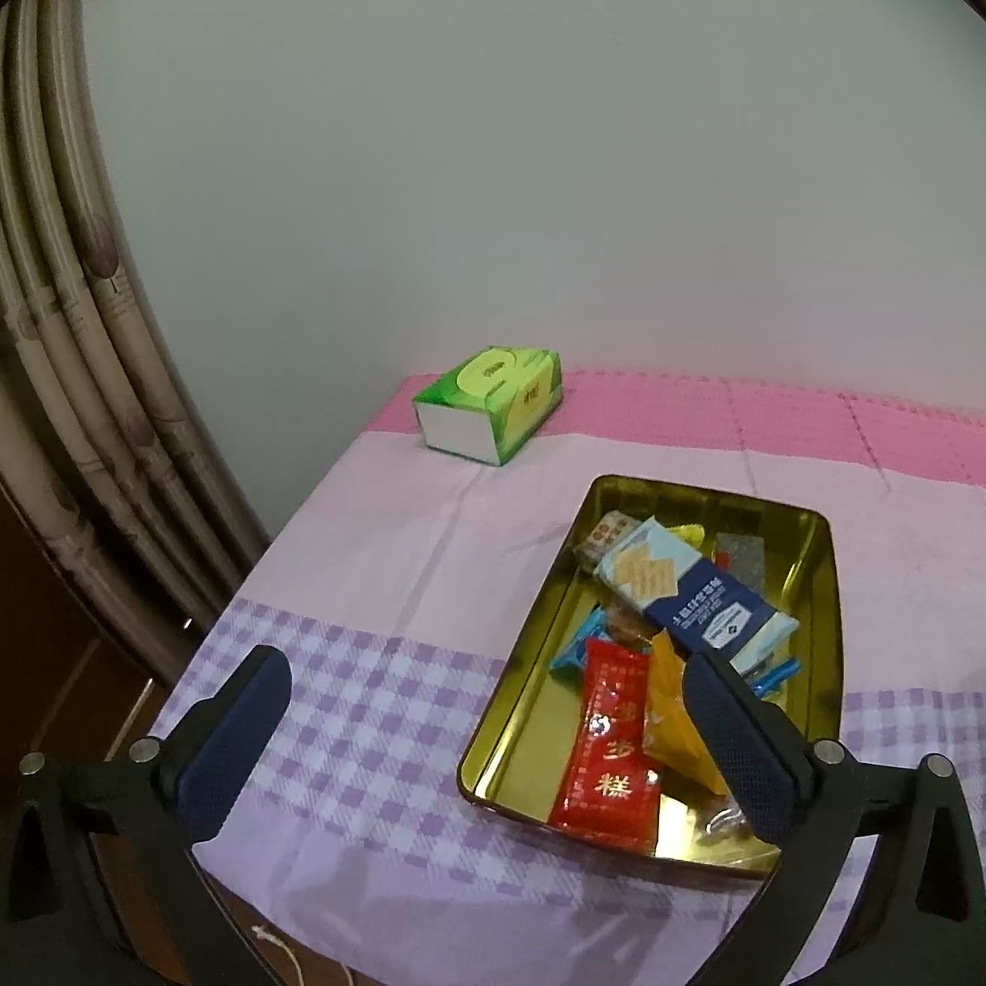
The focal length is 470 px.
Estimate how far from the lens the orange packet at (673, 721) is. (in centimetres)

around 18.2 cm

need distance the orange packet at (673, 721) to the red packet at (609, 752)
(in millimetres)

around 40 mm

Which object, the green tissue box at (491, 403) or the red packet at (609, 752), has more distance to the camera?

the green tissue box

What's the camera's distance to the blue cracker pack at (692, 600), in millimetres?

around 244 mm

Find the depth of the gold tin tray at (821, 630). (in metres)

around 0.226 m

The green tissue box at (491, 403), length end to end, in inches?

around 6.4 in

